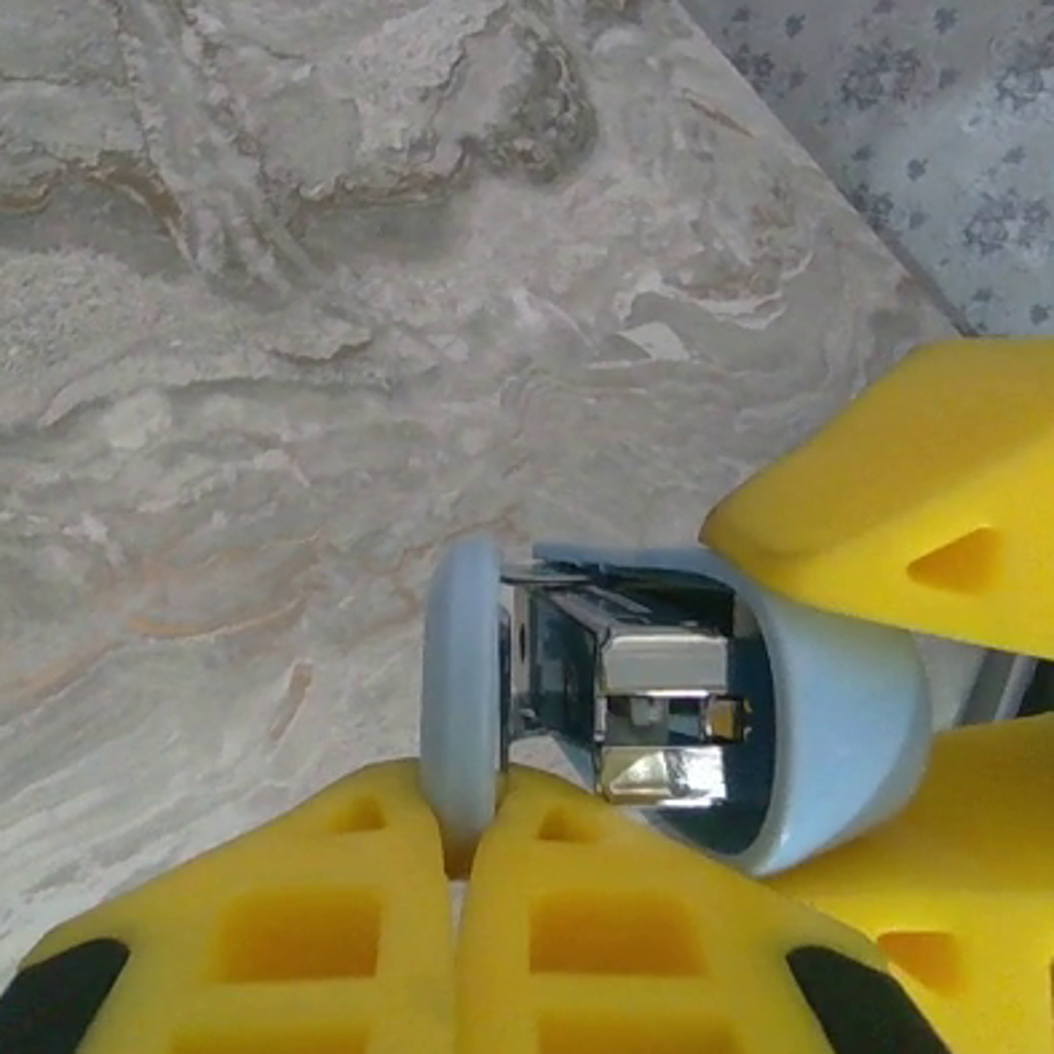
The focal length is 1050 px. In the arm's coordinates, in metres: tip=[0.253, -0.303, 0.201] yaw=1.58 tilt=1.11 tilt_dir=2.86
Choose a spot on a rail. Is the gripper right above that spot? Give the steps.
Rail: pixel (643, 696)
Spot straight below the gripper: (37, 1005)
Gap right in the image: about 0.006 m
Gap up in the image: about 0.008 m
Image right, in the arm's axes = (cos(yaw), sin(yaw)) = (cos(1.58), sin(1.58)) = (-0.009, 1.000)
Image up, in the arm's axes = (-sin(yaw), cos(yaw)) = (-1.000, -0.009)
Move = gap right * image right + gap up * image up = 0.006 * (-0.009, 1.000) + 0.008 * (-1.000, -0.009) = (-0.008, 0.006) m
Goal = tip + move = (0.253, -0.303) + (-0.008, 0.006) = (0.245, -0.297) m
Length of the move = sqrt((-0.008)^2 + 0.006^2) = 0.010 m
Lined up (within 0.02 m)? 0.010 < 0.02, so yes
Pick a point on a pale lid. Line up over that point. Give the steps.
Pale lid: pixel (461, 696)
Spot straight below the gripper: (37, 1005)
Gap right in the image: about -0.009 m, ignoring height (the point only appears right of the landing spot because of the viewpoint)
Gap up in the image: about 0.006 m
Image right, in the arm's axes = (cos(yaw), sin(yaw)) = (cos(1.58), sin(1.58)) = (-0.009, 1.000)
Image up, in the arm's axes = (-sin(yaw), cos(yaw)) = (-1.000, -0.009)
Move = gap right * image right + gap up * image up = -0.009 * (-0.009, 1.000) + 0.006 * (-1.000, -0.009) = (-0.006, -0.009) m
Goal = tip + move = (0.253, -0.303) + (-0.006, -0.009) = (0.247, -0.312) m
Length of the move = sqrt((-0.006)^2 + (-0.009)^2) = 0.011 m
Lined up already (within 0.02 m)? 0.011 < 0.02, so yes
